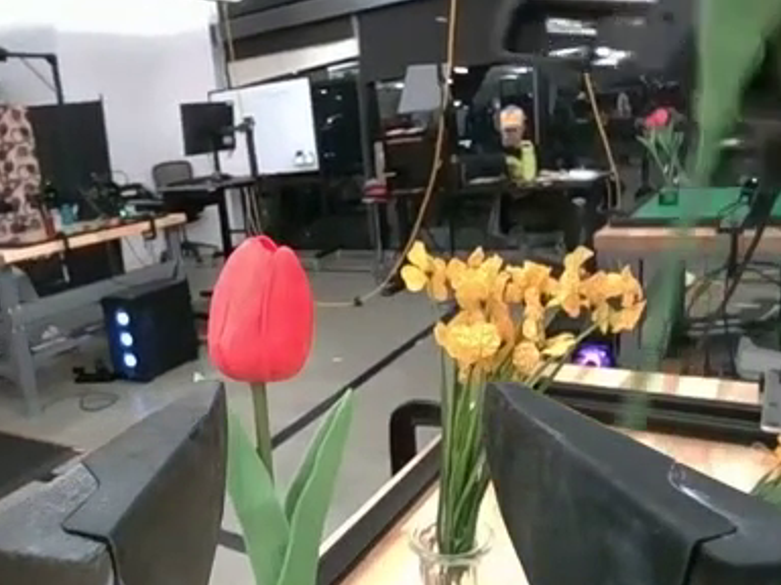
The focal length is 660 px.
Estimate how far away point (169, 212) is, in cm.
378.2
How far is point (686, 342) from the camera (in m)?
2.475
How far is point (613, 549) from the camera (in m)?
0.069
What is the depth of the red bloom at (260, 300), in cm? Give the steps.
Actual size ≈ 4.8 cm
Endpoints: (260, 236), (260, 382)
Size in the image = 382 - 236 = 146 px
Depth = focal length * actual size / size in the image = 660 * 4.8 / 146 = 21.7 cm
